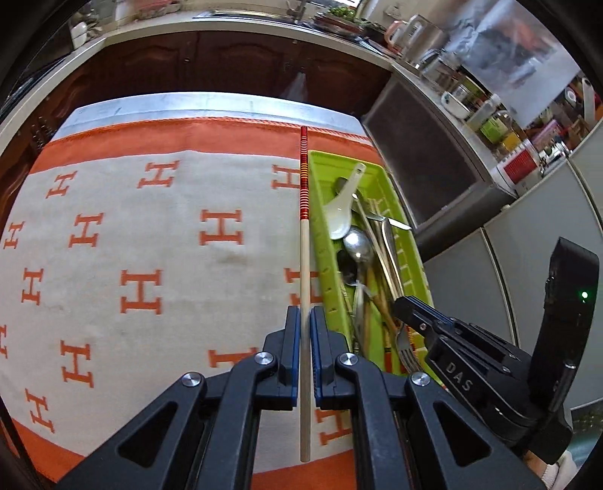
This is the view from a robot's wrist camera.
Q1. Is it pixel (354, 344) or pixel (169, 313) that's farther from the camera?
A1. pixel (354, 344)

Q2. Ranking pixel (255, 322) and pixel (262, 86) by distance from the camera, which comes out farther?
A2. pixel (262, 86)

Q3. Which object lies further away from the lens, pixel (136, 201) or pixel (453, 245)?
A3. pixel (453, 245)

Q4. How far does pixel (354, 344) sit from pixel (255, 322)? A rough figure will do.
A4. 10cm

Q5. Guess how far pixel (335, 89) is from the lens. A rough figure will do.
A5. 76cm

Q6. If you measured straight from pixel (262, 86) to pixel (169, 313) with a ruler, what would you get? A rough figure will do.
A6. 85cm

